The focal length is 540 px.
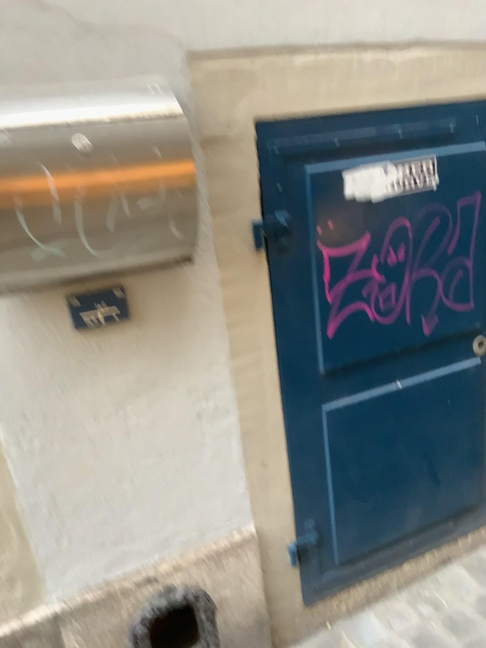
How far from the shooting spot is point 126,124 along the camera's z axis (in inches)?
36.0

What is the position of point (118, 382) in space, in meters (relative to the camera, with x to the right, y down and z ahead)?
(-0.26, 0.13, 1.13)

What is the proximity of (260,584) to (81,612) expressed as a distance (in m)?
0.46

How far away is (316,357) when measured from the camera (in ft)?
4.29

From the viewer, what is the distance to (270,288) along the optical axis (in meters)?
1.22

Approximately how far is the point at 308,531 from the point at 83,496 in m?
0.62

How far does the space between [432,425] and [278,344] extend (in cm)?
57

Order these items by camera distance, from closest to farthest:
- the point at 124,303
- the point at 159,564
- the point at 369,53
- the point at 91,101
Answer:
the point at 91,101 < the point at 124,303 < the point at 369,53 < the point at 159,564

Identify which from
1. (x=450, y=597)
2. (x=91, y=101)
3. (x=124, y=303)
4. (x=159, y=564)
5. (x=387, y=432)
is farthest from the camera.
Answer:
(x=450, y=597)

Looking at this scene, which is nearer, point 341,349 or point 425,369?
point 341,349

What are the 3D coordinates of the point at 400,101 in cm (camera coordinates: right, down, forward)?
(35, -50, 123)

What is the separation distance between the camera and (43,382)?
3.49ft

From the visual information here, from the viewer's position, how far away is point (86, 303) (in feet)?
3.46

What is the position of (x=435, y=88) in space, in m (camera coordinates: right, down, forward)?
(0.45, -0.55, 1.27)

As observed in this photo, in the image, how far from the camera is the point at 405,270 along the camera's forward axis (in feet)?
4.42

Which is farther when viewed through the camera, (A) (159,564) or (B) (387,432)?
(B) (387,432)

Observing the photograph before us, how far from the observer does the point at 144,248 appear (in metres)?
1.01

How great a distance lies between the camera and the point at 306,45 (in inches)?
43.8

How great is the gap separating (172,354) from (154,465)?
26 cm

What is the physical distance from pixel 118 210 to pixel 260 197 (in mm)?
339

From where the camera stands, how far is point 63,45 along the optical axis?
933mm

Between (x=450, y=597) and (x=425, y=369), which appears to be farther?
(x=450, y=597)

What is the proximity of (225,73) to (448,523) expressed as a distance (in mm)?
1431
